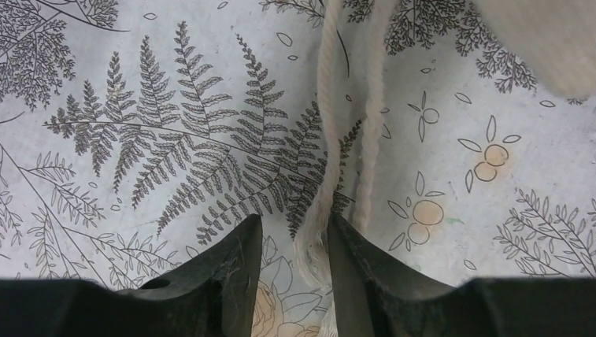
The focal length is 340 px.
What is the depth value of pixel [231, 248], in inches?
about 3.9 in
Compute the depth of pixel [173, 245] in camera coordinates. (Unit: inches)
about 6.5 in
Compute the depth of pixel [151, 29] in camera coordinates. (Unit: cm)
about 16.5 cm
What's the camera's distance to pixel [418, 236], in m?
about 0.147 m
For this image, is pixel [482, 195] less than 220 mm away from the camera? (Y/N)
Y
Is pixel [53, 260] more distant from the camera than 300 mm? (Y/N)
N
